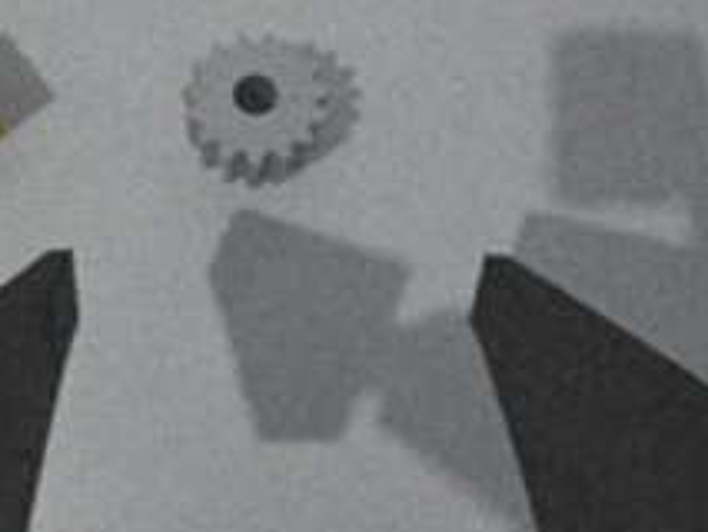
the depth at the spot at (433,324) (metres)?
around 0.149 m
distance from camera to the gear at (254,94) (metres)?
around 0.142 m
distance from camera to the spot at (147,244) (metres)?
around 0.140 m
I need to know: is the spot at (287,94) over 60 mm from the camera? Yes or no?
yes
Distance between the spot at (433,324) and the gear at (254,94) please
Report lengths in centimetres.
around 6.7 cm
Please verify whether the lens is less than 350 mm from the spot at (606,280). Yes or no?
yes
